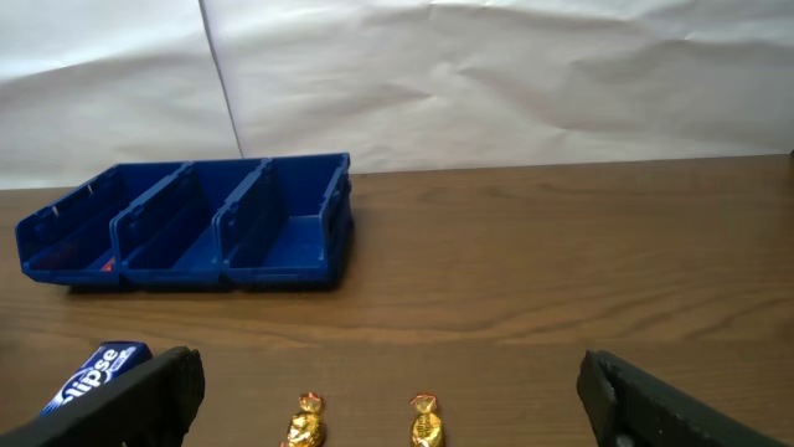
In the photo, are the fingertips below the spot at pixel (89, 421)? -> No.
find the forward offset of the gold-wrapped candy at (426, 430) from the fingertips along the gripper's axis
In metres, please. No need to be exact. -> Along where the gripper points, the separation between its tips and the gold-wrapped candy at (426, 430) is 0.09 m.
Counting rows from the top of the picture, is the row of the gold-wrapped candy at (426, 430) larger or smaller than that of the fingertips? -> The row number is larger for the gold-wrapped candy at (426, 430).
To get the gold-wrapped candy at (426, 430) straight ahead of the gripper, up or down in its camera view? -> To line up on the gold-wrapped candy at (426, 430), the camera view shows the gripper should go down.
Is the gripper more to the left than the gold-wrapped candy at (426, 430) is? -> yes
